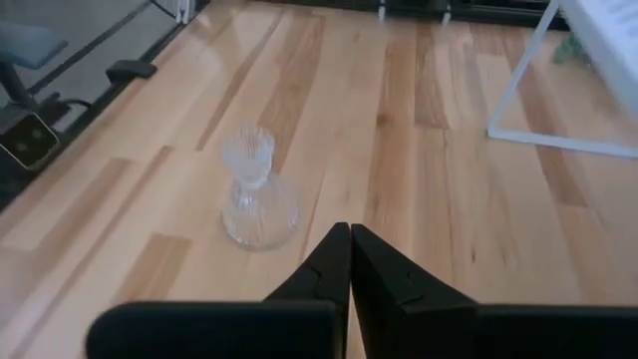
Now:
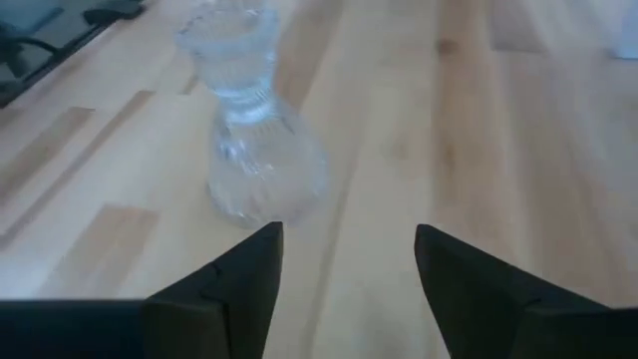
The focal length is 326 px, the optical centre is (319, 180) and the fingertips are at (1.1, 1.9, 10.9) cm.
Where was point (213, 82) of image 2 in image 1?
[235, 170]
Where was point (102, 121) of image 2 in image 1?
[139, 168]
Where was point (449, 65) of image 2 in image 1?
[384, 135]
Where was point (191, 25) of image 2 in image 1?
[225, 140]
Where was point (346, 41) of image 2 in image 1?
[315, 112]
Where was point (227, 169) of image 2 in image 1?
[240, 213]
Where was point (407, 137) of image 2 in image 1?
[350, 189]
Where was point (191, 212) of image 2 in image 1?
[213, 240]
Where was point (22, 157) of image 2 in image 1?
[84, 197]
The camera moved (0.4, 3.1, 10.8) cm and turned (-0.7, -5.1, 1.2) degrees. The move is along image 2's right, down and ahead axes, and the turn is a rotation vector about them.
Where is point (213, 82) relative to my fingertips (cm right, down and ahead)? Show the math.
In image 1: (235, 170)
Lens distortion: small
Without the rotation = (235, 170) rotated by (0.7, 5.1, -1.2) degrees = (265, 168)
Shift in y = 168 - 82 = 86 px
Pixels from centre = 168 - 180 = -12 px
Depth = (focal length × move down - pixels from centre × move ahead) / shift = (326 × 3.1 - (-12) × 10.8) / 86 = (1010.6 - (-129.6)) / 86 = 1140.2 / 86 = 13.3 cm
Right of the camera = (x - centre x) × depth / focal length = (213 - 319) × 13.3 / 326 = -4.3 cm
Down from the camera = (y - centre y) × depth / focal length = (82 - 180) × 13.3 / 326 = -4.0 cm
Offset = (right, down, depth) - fingertips = (-4.3, -4.0, 13.3) - (1.1, 1.9, 10.9) = (-5.4, -5.9, 2.4) cm
Between the fingers? no
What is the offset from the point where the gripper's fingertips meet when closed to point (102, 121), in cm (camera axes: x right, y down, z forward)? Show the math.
In image 1: (139, 168)
Lens distortion: small
Without the rotation = (139, 168) rotated by (0.7, 5.1, -1.2) degrees = (175, 168)
Shift in x = 175 - 102 = 73 px
Pixels from centre = 175 - 319 = -144 px
Depth = (focal length × move right - pixels from centre × move ahead) / shift = (326 × 0.4 - (-144) × 10.8) / 73 = (130.4 - (-1555.2)) / 73 = 1685.6 / 73 = 23.1 cm
Right of the camera ≈ -15.5 cm
Down from the camera ≈ -4.3 cm
Offset = (right, down, depth) - fingertips = (-15.5, -4.3, 23.1) - (1.1, 1.9, 10.9) = (-16.6, -6.2, 12.2) cm
Between the fingers? no
